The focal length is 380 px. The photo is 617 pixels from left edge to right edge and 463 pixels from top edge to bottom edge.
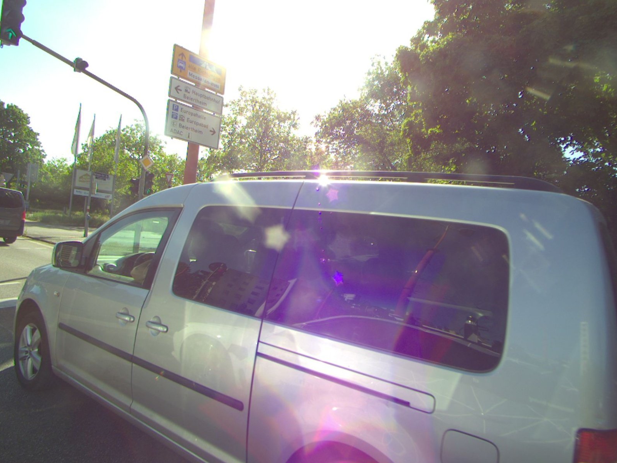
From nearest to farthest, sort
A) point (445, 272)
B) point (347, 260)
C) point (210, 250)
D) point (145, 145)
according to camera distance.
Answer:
point (445, 272) → point (347, 260) → point (210, 250) → point (145, 145)

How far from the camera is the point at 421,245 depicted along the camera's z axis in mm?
1501

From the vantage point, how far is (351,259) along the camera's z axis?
5.76ft

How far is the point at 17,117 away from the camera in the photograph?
56.1m

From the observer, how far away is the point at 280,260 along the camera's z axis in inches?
76.2

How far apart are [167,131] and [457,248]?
41.7ft

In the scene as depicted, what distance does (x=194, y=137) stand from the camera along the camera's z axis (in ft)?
43.7

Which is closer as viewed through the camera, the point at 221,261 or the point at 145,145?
the point at 221,261

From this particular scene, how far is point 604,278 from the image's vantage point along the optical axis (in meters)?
1.21

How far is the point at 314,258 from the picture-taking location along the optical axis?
5.90 ft

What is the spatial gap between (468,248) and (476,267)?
97mm

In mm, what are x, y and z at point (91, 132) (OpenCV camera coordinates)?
(-20529, -9045, 37047)

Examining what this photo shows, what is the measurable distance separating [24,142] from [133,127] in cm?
2615

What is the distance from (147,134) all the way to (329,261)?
144 ft

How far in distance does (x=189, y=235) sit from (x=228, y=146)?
3342 centimetres

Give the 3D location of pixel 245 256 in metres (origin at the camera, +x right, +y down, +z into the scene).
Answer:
(-0.39, 0.15, 2.36)

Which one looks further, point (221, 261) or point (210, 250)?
point (221, 261)

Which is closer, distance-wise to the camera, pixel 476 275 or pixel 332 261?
pixel 476 275

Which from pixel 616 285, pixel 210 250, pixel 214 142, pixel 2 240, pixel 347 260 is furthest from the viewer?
pixel 2 240

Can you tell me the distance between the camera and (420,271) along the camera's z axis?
1.49 meters

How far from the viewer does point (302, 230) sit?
1.91m

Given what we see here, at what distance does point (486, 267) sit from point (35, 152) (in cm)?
7268

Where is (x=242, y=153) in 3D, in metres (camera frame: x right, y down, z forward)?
(-6.13, -6.97, 35.87)
